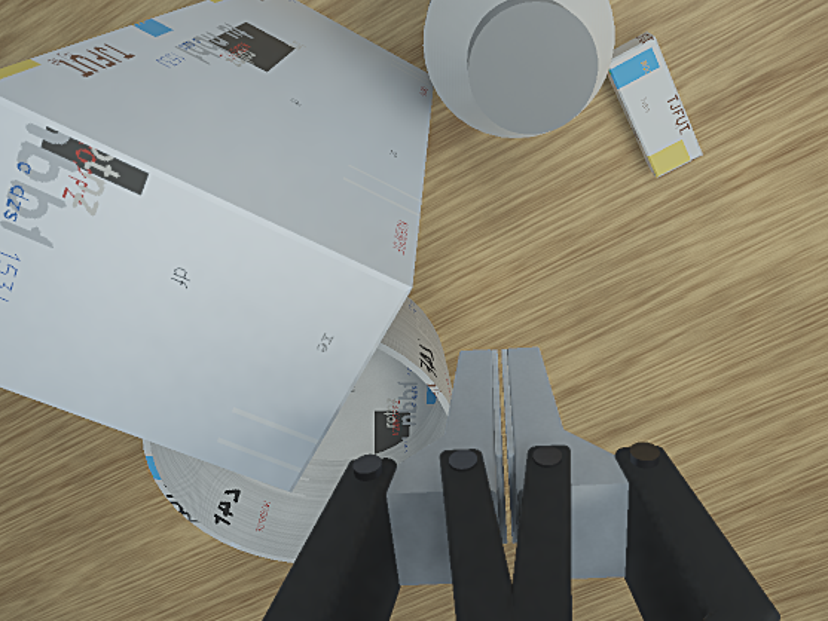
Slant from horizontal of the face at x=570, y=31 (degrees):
0 degrees
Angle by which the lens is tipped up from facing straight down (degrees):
31 degrees
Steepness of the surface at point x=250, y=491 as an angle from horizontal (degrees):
83 degrees
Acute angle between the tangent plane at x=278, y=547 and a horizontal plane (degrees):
84 degrees
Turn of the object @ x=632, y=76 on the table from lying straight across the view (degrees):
59 degrees
